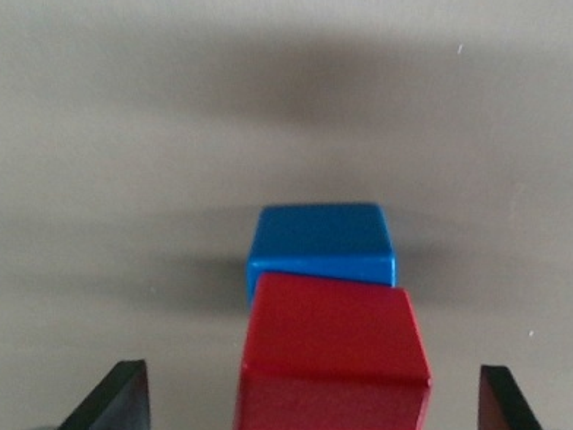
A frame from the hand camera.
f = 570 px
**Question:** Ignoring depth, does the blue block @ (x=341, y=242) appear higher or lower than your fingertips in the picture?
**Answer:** In the picture, the blue block @ (x=341, y=242) appears higher than the fingertips.

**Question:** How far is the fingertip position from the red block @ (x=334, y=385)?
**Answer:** The red block @ (x=334, y=385) is 1.0in away.

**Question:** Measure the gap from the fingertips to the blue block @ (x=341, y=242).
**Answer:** Distance is 2.0in.

